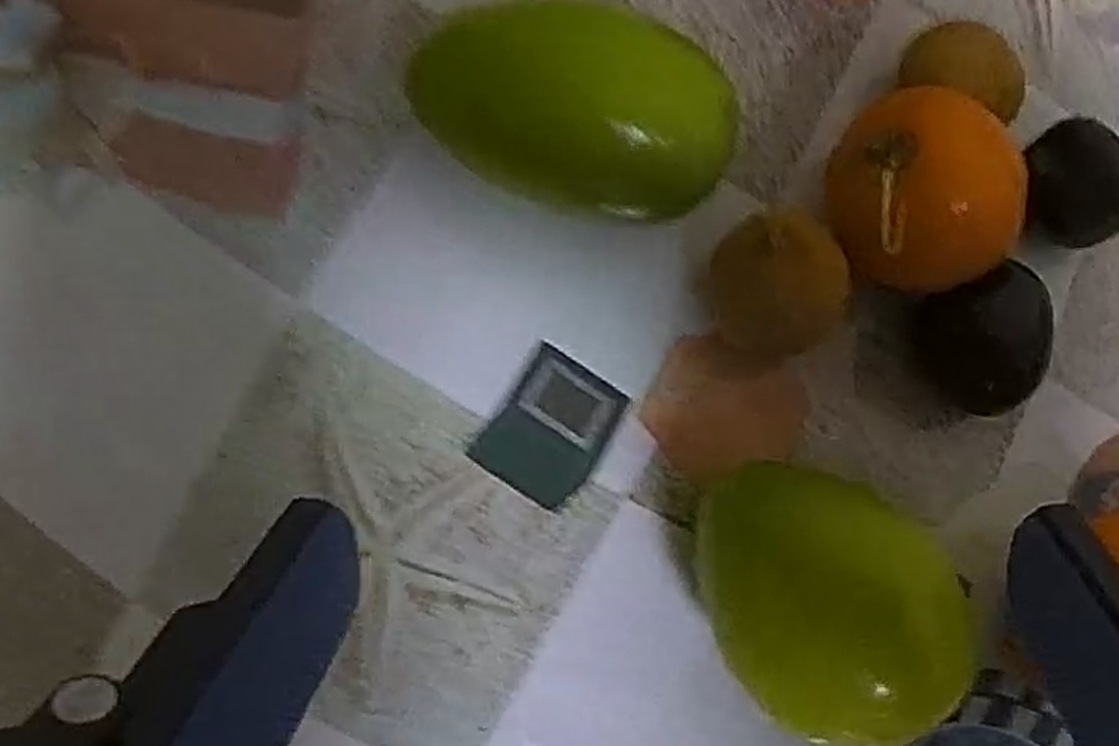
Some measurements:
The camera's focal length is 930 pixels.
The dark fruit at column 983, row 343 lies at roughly 0.160 m from the camera.
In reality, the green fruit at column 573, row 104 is 0.034 m wide.
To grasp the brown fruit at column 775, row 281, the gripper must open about 0.024 m.
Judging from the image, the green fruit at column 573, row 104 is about 0.054 m long.
